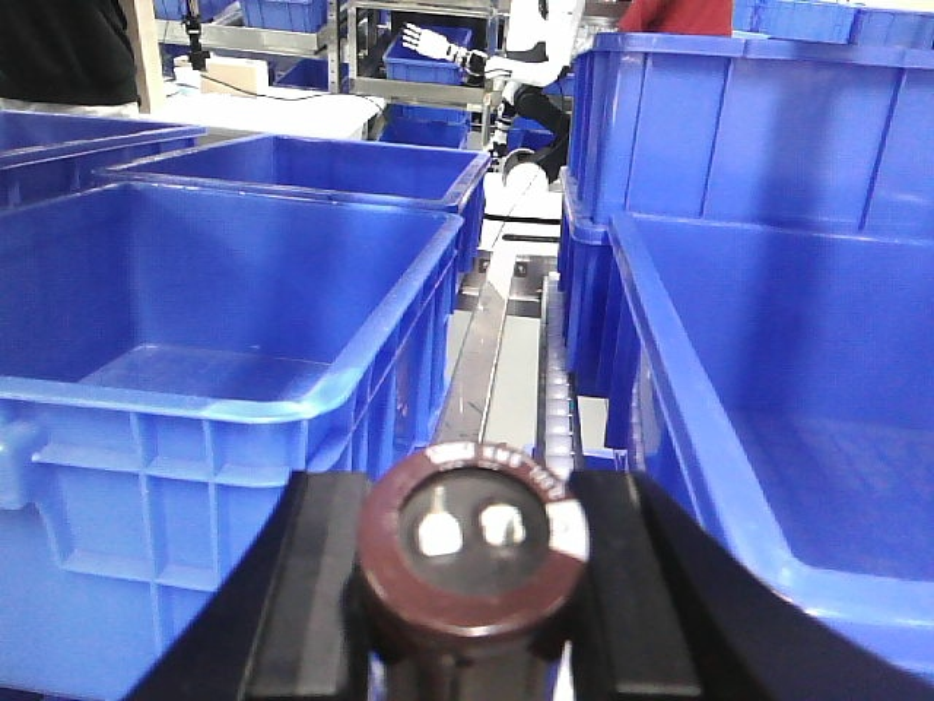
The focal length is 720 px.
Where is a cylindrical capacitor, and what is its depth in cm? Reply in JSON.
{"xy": [475, 544], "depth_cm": 8.4}
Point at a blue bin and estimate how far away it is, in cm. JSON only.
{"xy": [206, 343], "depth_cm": 68.7}
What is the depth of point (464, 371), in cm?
65.7
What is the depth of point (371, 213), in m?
0.623
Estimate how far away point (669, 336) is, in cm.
34.2
